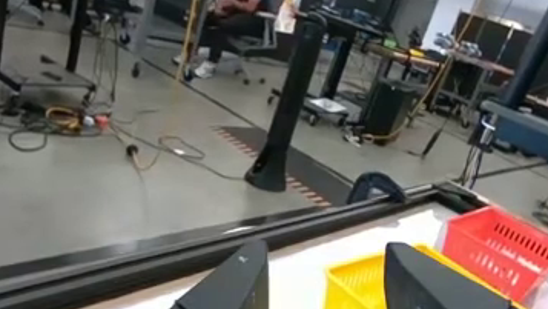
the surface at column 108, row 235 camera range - 2.03 m
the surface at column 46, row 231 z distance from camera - 1.92 m
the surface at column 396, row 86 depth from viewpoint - 4.74 m
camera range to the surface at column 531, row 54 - 1.12 m
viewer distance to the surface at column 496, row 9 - 5.09 m
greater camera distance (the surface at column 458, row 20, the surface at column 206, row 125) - The surface at column 458, row 20
